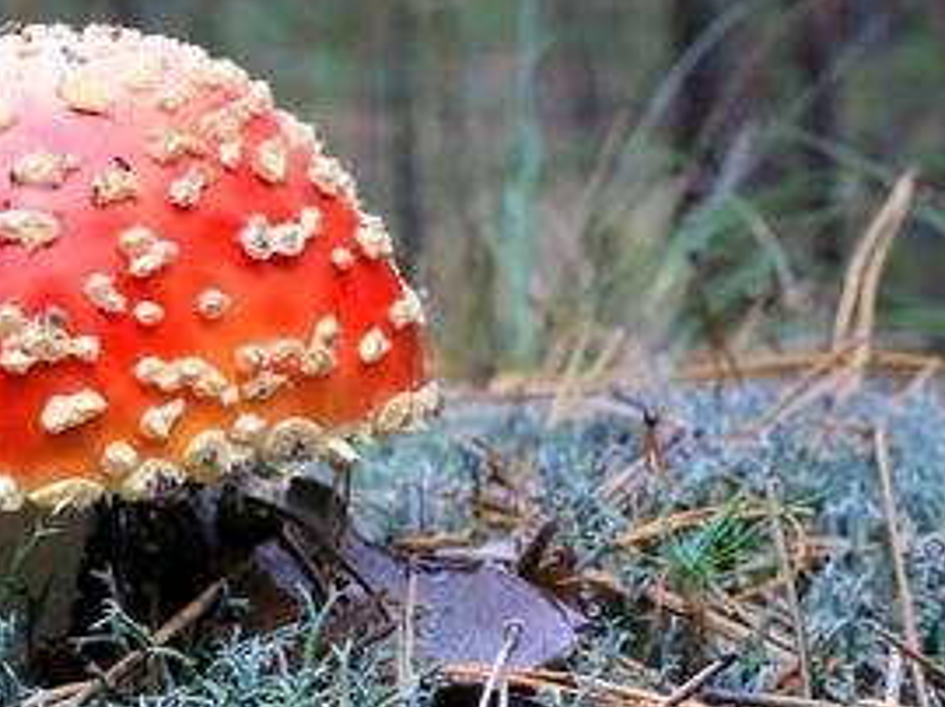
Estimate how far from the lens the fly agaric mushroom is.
around 19.3 centimetres
